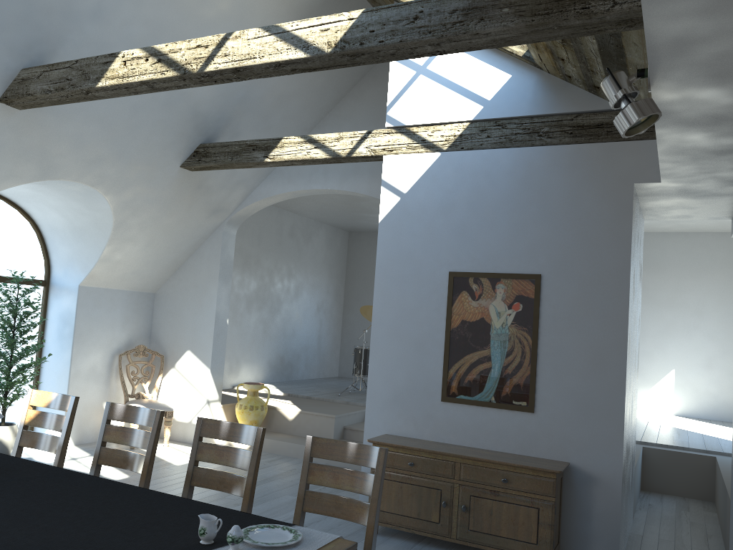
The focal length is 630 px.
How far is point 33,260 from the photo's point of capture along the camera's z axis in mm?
7269

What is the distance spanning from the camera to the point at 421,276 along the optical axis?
17.3 ft

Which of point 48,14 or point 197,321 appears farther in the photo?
point 197,321

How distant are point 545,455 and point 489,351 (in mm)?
865

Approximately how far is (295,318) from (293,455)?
13.6 ft

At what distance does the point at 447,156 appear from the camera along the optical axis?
5.29 metres

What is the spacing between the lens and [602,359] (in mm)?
4596

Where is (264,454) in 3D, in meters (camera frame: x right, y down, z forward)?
(-1.20, 2.11, 7.46)

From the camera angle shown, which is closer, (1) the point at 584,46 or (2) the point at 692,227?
(1) the point at 584,46

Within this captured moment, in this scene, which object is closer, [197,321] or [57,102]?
[57,102]

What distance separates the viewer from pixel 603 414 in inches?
180

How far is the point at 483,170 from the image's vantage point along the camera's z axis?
16.8 feet

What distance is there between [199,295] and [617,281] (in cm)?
514

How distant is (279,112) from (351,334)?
6622 millimetres

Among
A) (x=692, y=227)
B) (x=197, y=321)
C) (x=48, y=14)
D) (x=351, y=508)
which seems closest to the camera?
(x=351, y=508)

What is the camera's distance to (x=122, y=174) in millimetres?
6217

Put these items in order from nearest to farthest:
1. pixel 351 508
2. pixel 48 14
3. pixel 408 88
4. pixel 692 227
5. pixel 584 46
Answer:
pixel 351 508 < pixel 584 46 < pixel 48 14 < pixel 408 88 < pixel 692 227

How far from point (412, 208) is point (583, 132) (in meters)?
1.47

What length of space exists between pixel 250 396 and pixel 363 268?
5.29 metres

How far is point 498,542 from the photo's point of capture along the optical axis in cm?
446

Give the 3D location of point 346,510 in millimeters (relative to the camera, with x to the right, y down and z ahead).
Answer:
(-103, 1189, 3199)

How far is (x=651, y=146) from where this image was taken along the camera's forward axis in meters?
4.59

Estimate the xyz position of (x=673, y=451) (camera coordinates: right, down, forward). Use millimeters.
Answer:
(3338, 1920, 6909)
